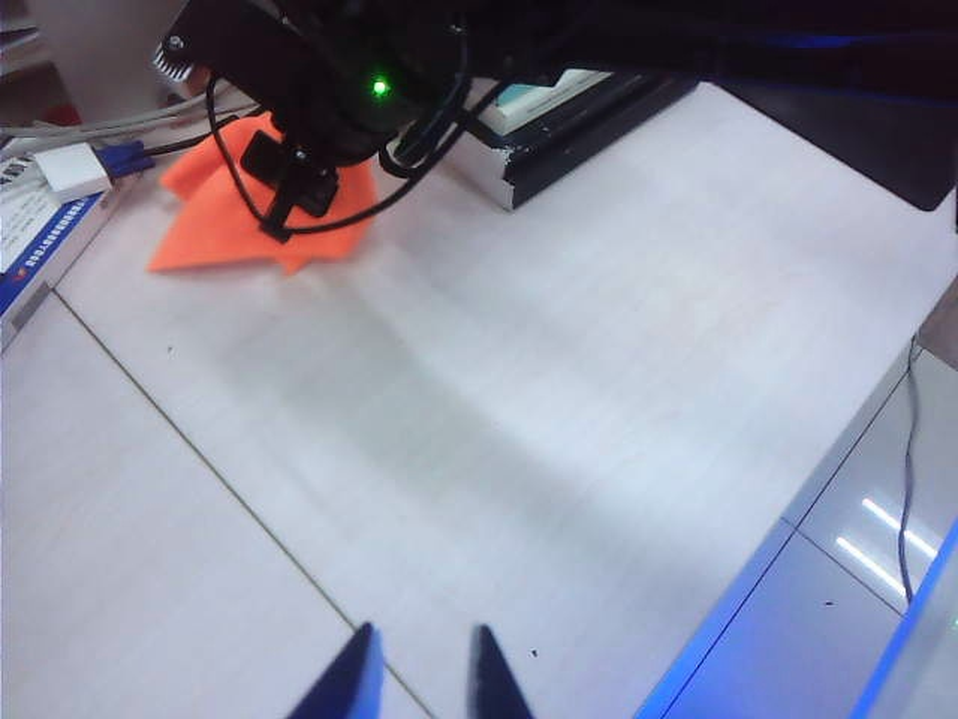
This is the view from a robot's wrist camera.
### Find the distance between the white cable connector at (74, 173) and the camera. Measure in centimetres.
52.2 cm

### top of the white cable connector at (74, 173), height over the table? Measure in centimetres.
3.9 cm

